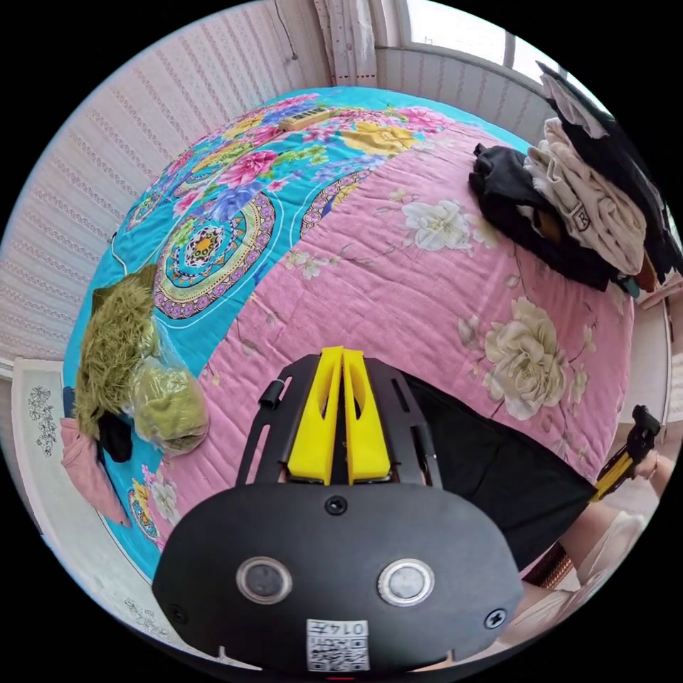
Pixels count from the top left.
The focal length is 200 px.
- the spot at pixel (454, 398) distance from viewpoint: 21.4 centimetres.
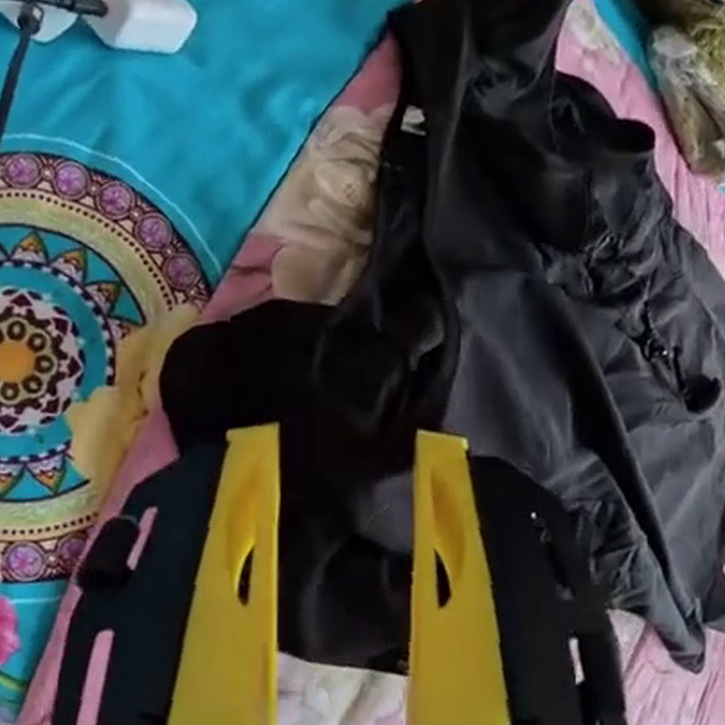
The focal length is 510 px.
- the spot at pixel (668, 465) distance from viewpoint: 39.0 centimetres.
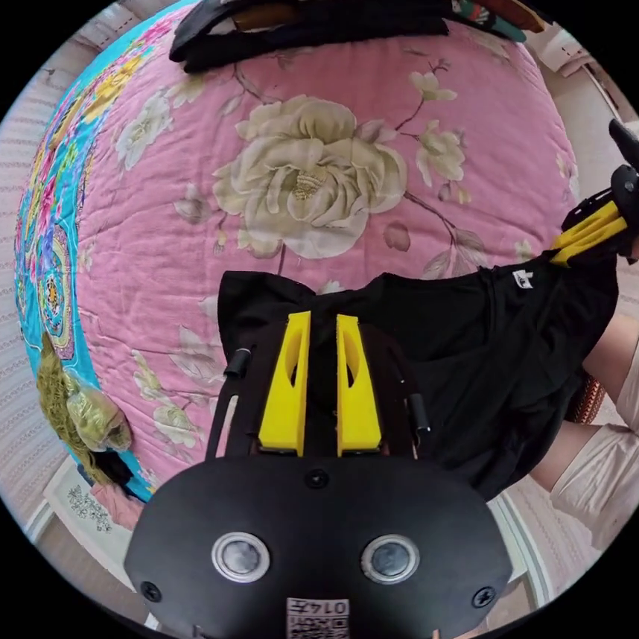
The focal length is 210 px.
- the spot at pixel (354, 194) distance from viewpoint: 15.9 centimetres.
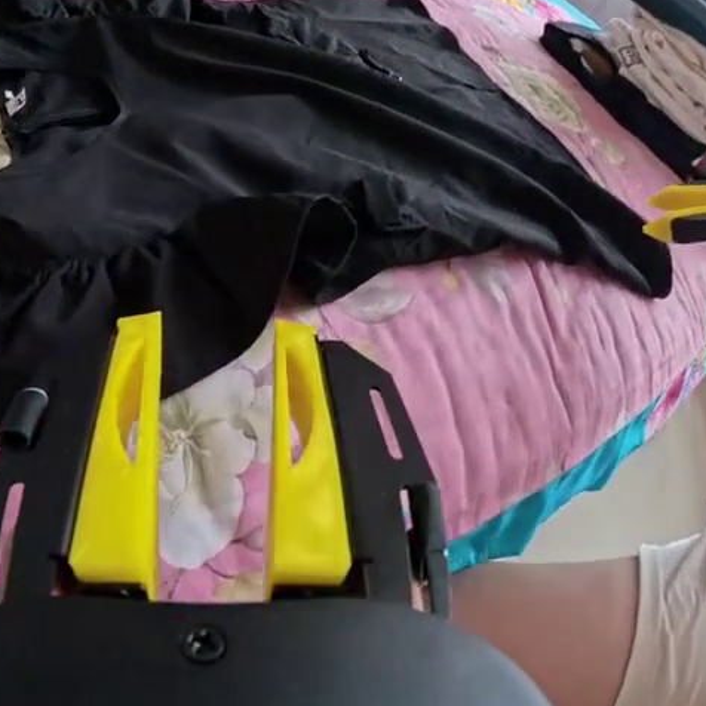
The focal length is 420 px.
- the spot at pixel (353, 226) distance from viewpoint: 21.4 centimetres.
